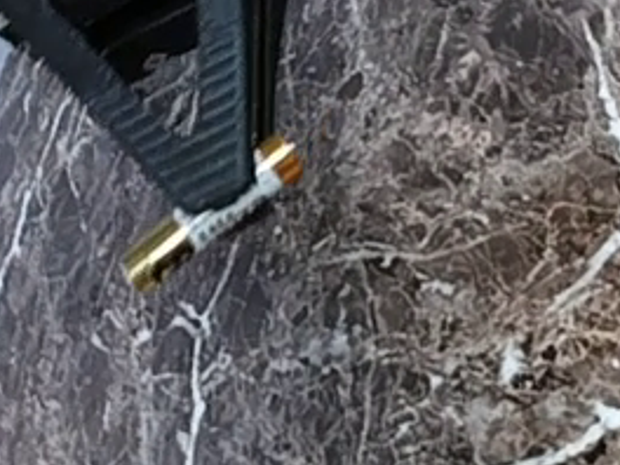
Q: What's the depth to the point at (10, 233) (m)? Leave out the unit.
A: 0.592
Q: Length of the straight line joining the point at (45, 440) and the point at (461, 22) (m)? Leave out the unit.
A: 0.325
Q: So how far away from us is the point at (358, 22) in this picture (m)? Leave out the unit.
A: 0.413
Q: In three-dimensional space, how far apart are the point at (353, 346) and the point at (130, 186) (m)? Leave out the unit.
A: 0.230
Q: What's the distance to the point at (353, 346) from the camera position (m)? Leave out the unit.
A: 0.323
Q: What's the camera depth reading for the point at (45, 440) (m)? Leave out the unit.
A: 0.445
Q: Please tell me the depth of the point at (569, 240) as seen from the camera. In m, please. Leave out the unit.
A: 0.276
Q: Find the distance between the point at (461, 22) and the camera. In m, please. Leave out the unit.
A: 0.360
